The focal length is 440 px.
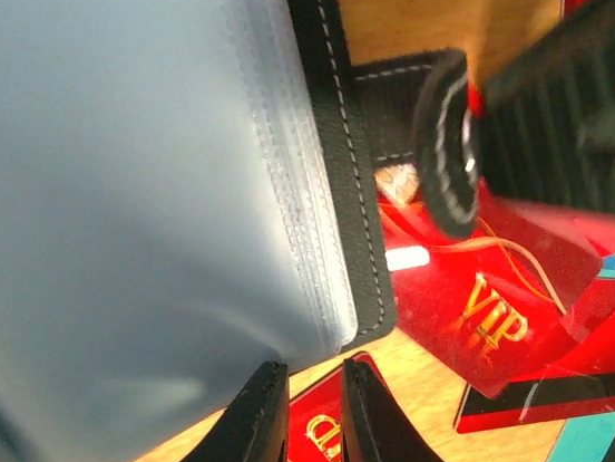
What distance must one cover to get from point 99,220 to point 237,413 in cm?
4.0

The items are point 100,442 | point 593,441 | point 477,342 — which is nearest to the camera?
point 100,442

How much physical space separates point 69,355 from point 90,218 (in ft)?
0.090

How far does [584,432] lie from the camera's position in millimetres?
163

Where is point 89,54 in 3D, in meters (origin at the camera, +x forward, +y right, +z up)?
(0.067, -0.033, 0.027)

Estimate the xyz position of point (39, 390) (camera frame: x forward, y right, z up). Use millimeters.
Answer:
(82, -50, -30)

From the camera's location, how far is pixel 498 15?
9.5 centimetres

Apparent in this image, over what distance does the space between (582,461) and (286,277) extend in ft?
0.524

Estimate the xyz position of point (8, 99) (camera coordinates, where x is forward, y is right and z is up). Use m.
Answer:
(0.065, -0.045, 0.020)

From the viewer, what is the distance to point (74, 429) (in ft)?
0.284

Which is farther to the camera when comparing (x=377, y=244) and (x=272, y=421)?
(x=377, y=244)

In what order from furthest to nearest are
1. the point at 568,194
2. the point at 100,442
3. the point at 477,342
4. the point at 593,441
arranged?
the point at 593,441 > the point at 477,342 > the point at 100,442 > the point at 568,194

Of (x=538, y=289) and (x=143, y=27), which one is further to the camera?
(x=538, y=289)

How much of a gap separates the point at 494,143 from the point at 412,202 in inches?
1.27

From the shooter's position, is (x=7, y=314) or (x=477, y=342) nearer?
(x=7, y=314)

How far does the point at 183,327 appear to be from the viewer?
0.285 feet

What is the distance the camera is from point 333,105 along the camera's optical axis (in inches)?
3.25

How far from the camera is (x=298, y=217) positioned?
0.086 metres

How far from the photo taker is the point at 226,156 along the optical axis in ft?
0.255

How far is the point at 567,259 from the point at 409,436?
0.301 feet

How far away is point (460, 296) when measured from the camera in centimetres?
11.6

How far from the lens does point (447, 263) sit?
111 mm

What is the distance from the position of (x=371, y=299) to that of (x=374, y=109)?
0.042 meters
